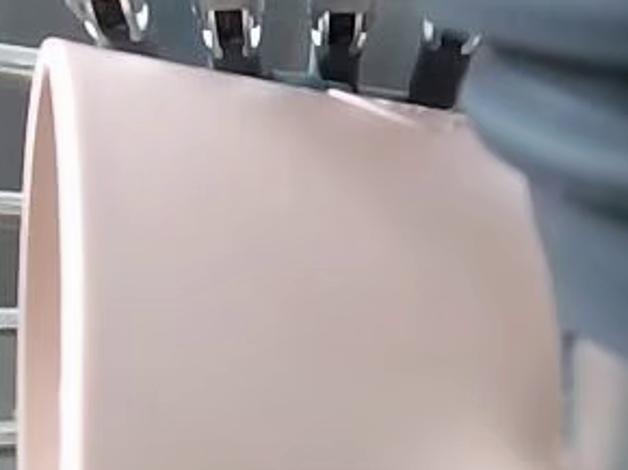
The camera sees the spot at x=395, y=133 at a depth of 11.9 centimetres.
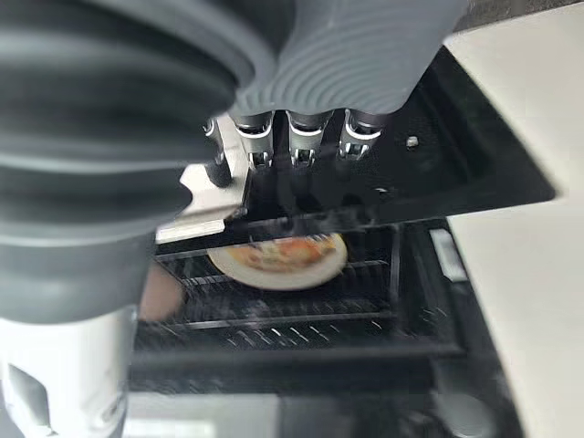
The camera sees the spot at x=345, y=147 at a depth of 16.3 centimetres.
